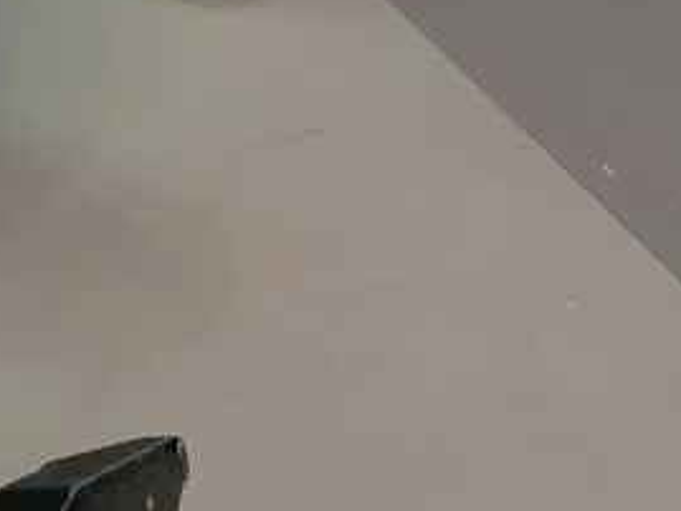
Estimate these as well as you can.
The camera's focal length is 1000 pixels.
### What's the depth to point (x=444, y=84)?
Looks like 0.476 meters.

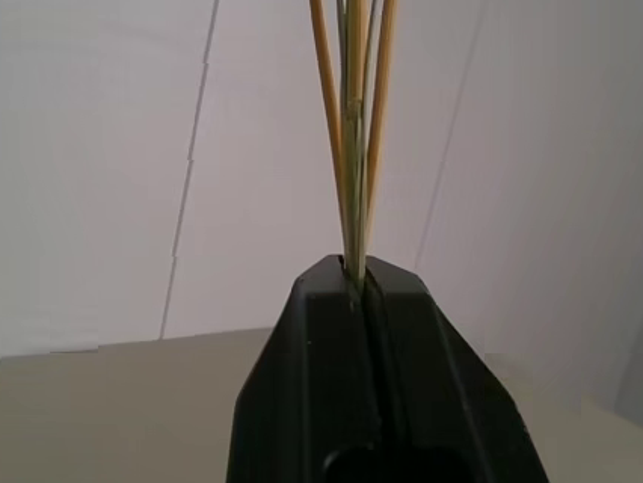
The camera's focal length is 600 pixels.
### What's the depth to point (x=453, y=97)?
Looks like 0.811 meters.

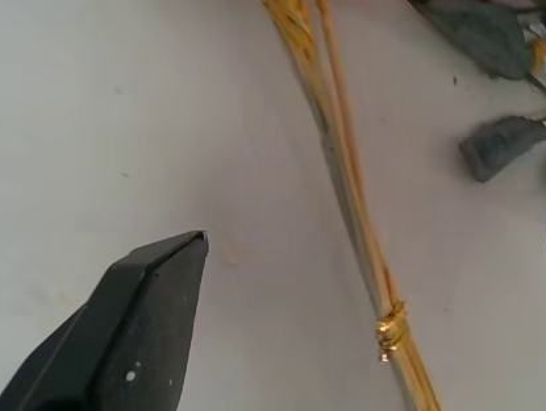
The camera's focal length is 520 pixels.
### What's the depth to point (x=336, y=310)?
Looks like 0.149 meters.

